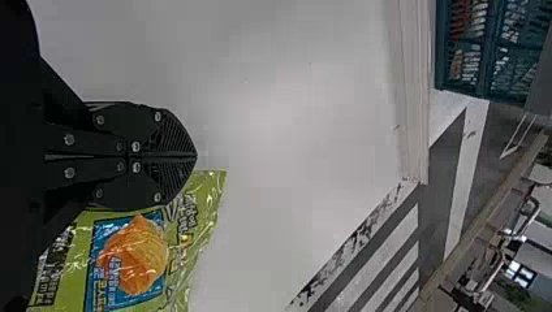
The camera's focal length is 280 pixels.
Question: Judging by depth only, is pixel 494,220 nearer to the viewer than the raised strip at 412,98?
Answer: nope

